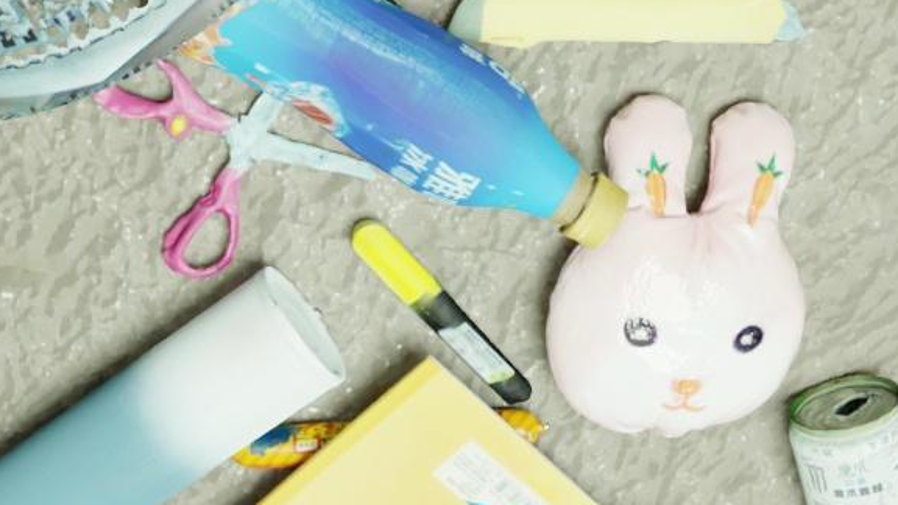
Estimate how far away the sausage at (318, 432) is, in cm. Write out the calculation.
Edge pixels: (234, 456), (544, 422)
Real size parallel to the image plane ≈ 15.4 cm
Size in the image = sqrt((544 - 234)^2 + (456 - 422)^2) = 312 px
Focal length ≈ 1430 px
Depth = focal length * real size / size in the image = 1430 * 15.4 / 312 = 70.6 cm
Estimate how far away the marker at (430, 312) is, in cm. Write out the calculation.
Edge pixels: (356, 224), (523, 403)
Real size parallel to the image plane ≈ 11.7 cm
Size in the image = sqrt((523 - 356)^2 + (403 - 224)^2) = 245 px
Depth = focal length * real size / size in the image = 1430 * 11.7 / 245 = 68.3 cm
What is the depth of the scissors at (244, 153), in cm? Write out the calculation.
Edge pixels: (173, 271), (360, 158)
Real size parallel to the image plane ≈ 9.9 cm
Size in the image = sqrt((360 - 173)^2 + (271 - 158)^2) = 218 px
Depth = focal length * real size / size in the image = 1430 * 9.9 / 218 = 64.9 cm
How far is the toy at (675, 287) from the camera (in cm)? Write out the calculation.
Edge pixels: (671, 99), (671, 438)
Real size parallel to the image plane ≈ 15.7 cm
Size in the image = 438 - 99 = 339 px
Depth = focal length * real size / size in the image = 1430 * 15.7 / 339 = 66.2 cm
